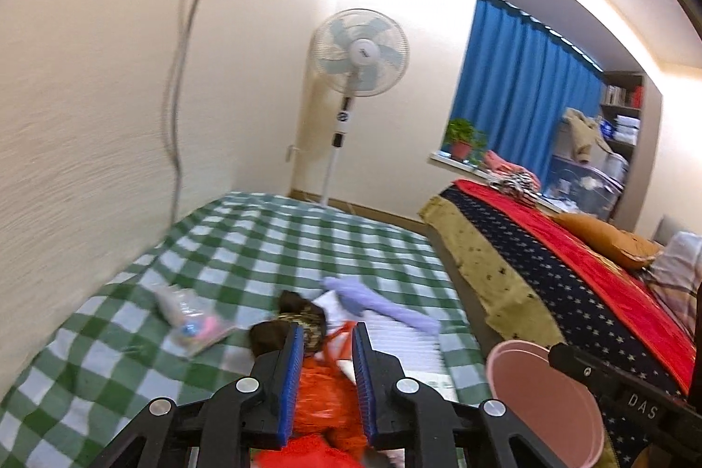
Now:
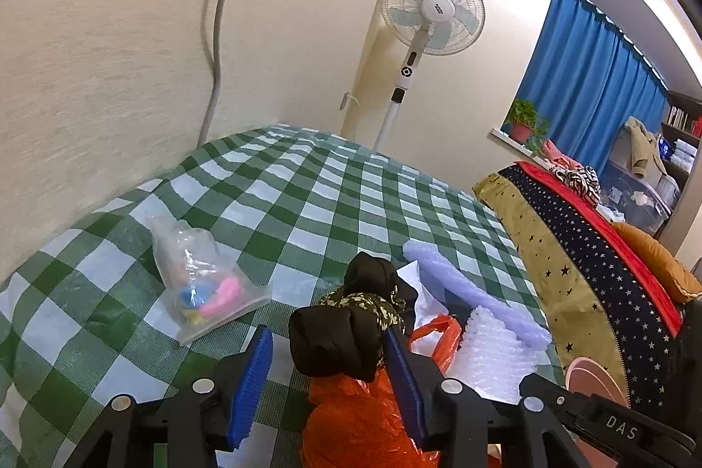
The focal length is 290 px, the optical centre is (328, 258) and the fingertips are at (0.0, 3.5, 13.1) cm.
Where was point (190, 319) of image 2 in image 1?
[190, 344]
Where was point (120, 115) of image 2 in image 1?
[113, 212]
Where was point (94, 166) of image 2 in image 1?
[102, 250]
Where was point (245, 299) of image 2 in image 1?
[221, 329]
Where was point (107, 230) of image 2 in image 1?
[125, 295]
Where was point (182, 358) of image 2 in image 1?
[187, 367]
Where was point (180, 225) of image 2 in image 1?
[174, 288]
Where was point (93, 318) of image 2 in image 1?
[129, 349]
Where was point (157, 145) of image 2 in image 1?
[143, 229]
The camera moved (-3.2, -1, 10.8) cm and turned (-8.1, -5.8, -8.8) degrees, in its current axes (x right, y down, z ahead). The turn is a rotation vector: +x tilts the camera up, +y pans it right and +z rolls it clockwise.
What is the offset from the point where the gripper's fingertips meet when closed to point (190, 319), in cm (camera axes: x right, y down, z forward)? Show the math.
In image 1: (190, 344)
Lens distortion: too large to triangulate
Depth by eye ≈ 14.7 cm
Right of the camera ≈ -7.8 cm
Down from the camera ≈ 3.4 cm
Offset = (right, down, depth) - fingertips = (-7.8, 3.4, 14.7) - (0.0, 3.5, 13.1) = (-7.8, -0.1, 1.6) cm
Between the fingers? no
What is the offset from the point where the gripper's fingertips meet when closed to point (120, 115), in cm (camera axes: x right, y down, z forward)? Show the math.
In image 1: (113, 212)
Lens distortion: too large to triangulate
Depth by eye ≈ 17.2 cm
Right of the camera ≈ -17.3 cm
Down from the camera ≈ -12.0 cm
Offset = (right, down, depth) - fingertips = (-17.3, -12.0, 17.2) - (0.0, 3.5, 13.1) = (-17.3, -15.5, 4.1) cm
Between the fingers? no
